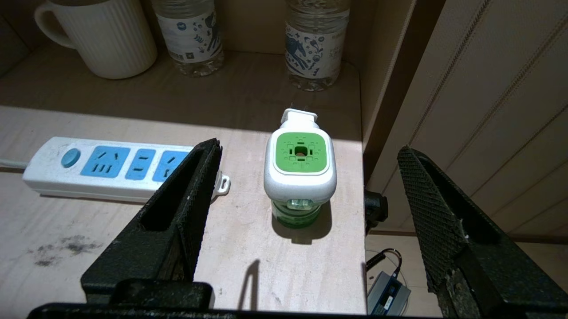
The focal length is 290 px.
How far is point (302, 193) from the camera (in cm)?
19.6
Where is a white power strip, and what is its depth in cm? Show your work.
Location: (87, 169)
Edges: (105, 199), (109, 141)
Span in the image = sqrt((109 - 105)^2 + (199 - 141)^2) = 58 px
Real span: about 5.8 cm
Depth = focal length * real span / span in the image = 290 * 5.8 / 58 = 29.0 cm
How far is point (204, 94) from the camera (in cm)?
37.2
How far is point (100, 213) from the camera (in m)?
0.276
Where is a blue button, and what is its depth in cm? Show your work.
Location: (69, 158)
Edges: (62, 165), (78, 150)
Span in the image = sqrt((78 - 62)^2 + (165 - 150)^2) = 22 px
Real span: about 2.0 cm
Depth = focal length * real span / span in the image = 290 * 2.0 / 22 = 26.4 cm
